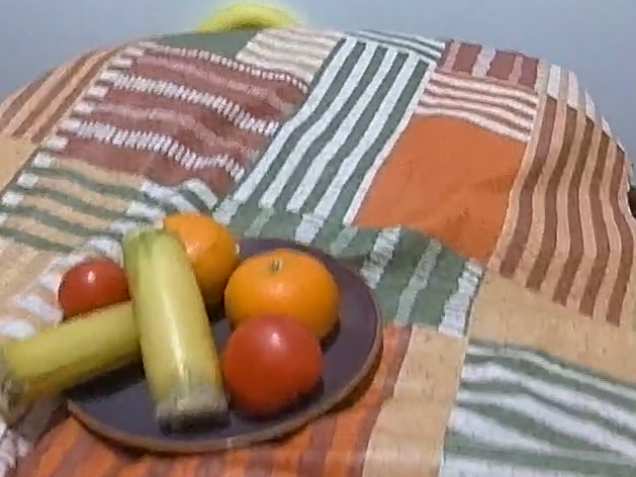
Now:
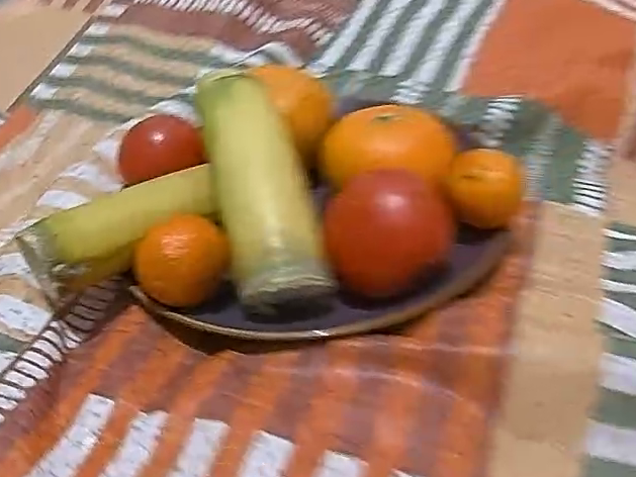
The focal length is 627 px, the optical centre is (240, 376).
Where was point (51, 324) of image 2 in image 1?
[6, 434]
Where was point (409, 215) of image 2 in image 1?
[286, 353]
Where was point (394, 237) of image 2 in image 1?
[275, 370]
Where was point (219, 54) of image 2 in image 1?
[147, 189]
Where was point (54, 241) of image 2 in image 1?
[5, 364]
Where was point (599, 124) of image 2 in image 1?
[476, 246]
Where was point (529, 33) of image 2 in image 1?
[421, 164]
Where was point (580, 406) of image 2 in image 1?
out of view
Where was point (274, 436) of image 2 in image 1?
out of view
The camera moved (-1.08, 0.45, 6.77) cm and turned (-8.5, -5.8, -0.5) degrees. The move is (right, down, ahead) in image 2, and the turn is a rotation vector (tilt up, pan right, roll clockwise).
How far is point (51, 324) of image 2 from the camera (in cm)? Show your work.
Match in image 1: (6, 434)
Lens distortion: too large to triangulate
Depth by eye ≈ 25.8 cm
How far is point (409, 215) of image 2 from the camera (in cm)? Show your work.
Match in image 1: (286, 353)
Lens distortion: too large to triangulate
Depth by eye ≈ 21.9 cm
